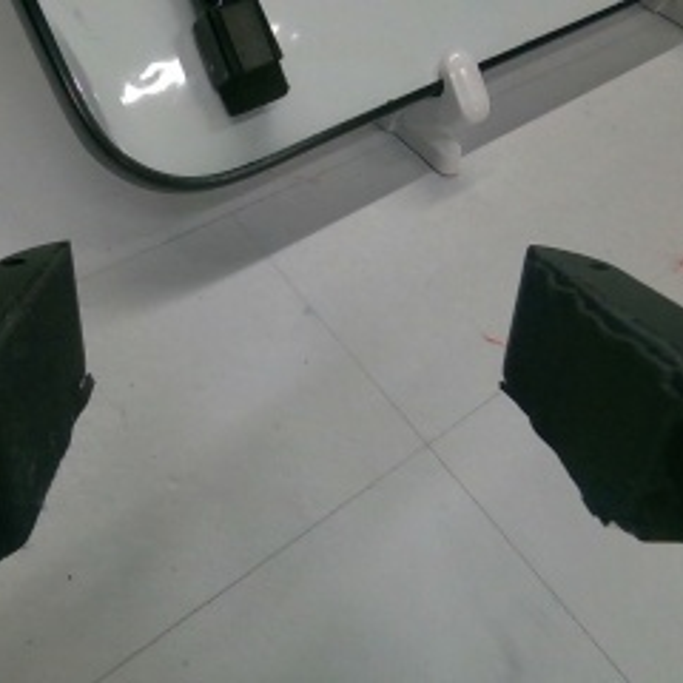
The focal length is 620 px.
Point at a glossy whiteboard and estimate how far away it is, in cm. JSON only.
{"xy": [365, 49], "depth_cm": 17.8}
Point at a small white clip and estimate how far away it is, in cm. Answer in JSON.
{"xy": [428, 123], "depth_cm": 20.5}
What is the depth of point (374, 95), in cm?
18.0
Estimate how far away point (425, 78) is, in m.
0.188
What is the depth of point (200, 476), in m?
0.149
